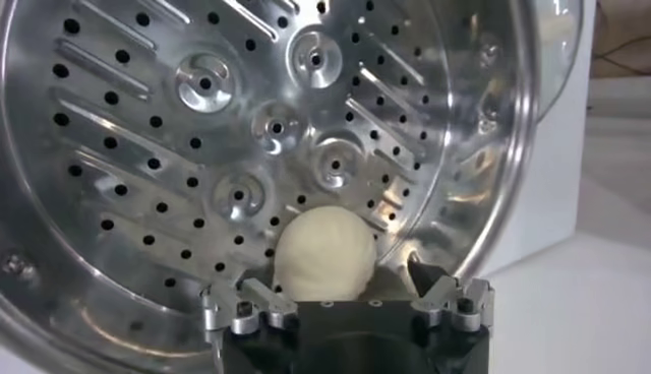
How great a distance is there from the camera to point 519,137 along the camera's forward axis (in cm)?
21.5

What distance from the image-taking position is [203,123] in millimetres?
204

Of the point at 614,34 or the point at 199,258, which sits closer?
the point at 199,258

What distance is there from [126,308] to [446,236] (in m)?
0.234

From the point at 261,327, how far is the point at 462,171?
18.4 centimetres

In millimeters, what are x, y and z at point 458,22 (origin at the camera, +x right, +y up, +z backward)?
(89, 116, -227)

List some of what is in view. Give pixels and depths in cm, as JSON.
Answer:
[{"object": "steamer", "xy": [204, 152], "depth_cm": 20.9}]

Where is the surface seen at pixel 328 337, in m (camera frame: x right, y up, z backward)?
(0.000, -0.060, -0.139)

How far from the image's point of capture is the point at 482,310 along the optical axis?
0.155 m

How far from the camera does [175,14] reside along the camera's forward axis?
185 mm

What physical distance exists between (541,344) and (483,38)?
41.1 centimetres

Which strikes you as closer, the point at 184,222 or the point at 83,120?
the point at 83,120

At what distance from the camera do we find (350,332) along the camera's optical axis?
14.1 centimetres

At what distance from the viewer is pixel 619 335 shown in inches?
16.87

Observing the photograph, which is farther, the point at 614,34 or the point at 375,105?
the point at 614,34

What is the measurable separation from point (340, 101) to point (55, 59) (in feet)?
0.528

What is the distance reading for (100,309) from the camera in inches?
8.49

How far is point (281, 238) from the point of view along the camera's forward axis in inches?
9.71
